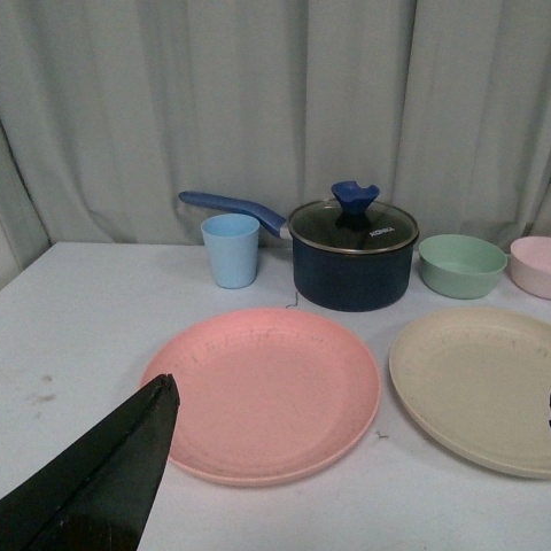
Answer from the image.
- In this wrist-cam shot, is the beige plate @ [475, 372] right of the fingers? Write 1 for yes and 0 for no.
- 1
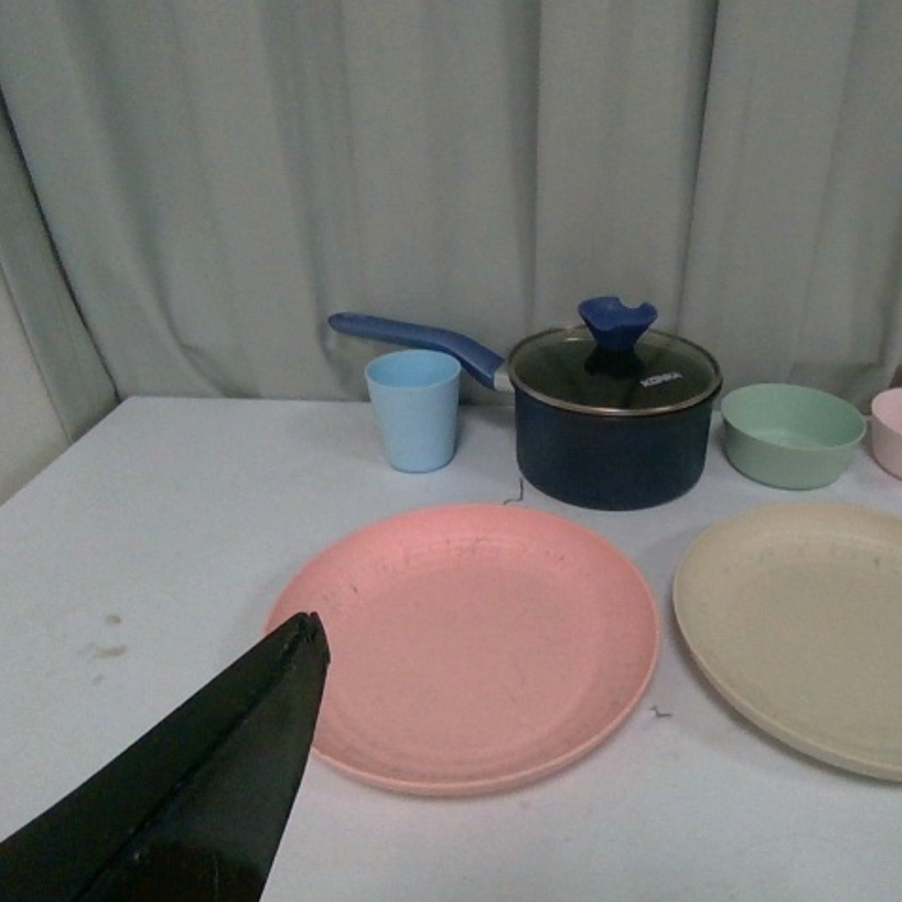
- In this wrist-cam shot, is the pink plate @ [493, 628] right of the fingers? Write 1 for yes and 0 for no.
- 0
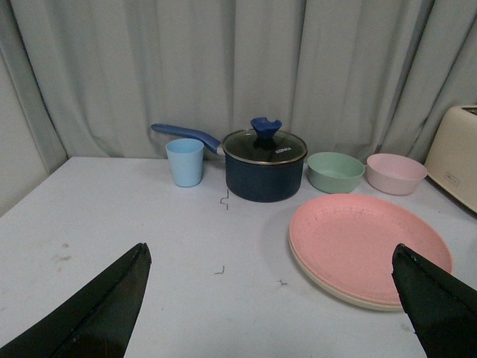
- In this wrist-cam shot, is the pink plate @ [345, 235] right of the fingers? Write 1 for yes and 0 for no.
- 1
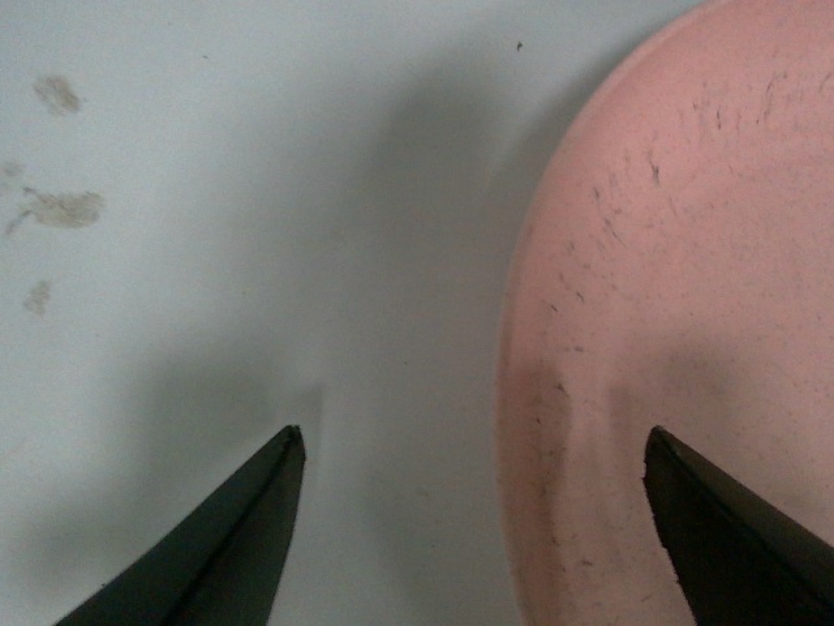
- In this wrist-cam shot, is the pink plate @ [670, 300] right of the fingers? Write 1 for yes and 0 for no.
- 1
